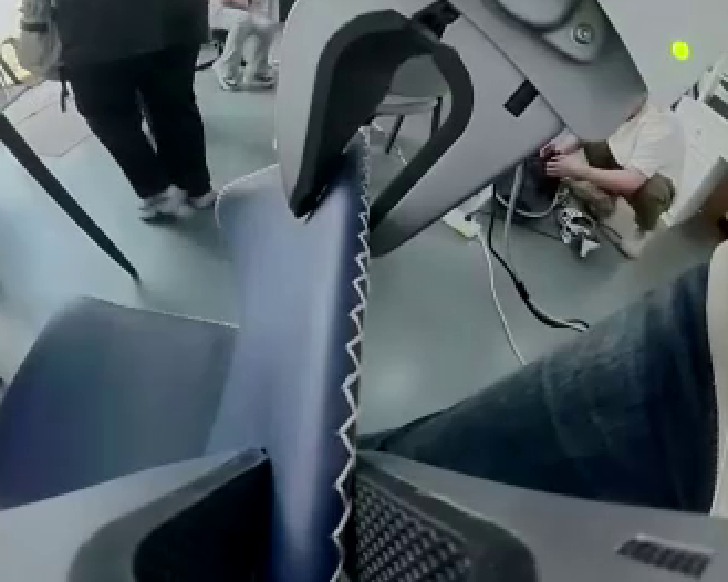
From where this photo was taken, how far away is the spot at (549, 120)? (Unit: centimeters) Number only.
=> 10.4
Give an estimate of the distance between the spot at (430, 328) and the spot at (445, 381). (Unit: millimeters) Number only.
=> 188
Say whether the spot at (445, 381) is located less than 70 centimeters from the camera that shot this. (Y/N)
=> N.
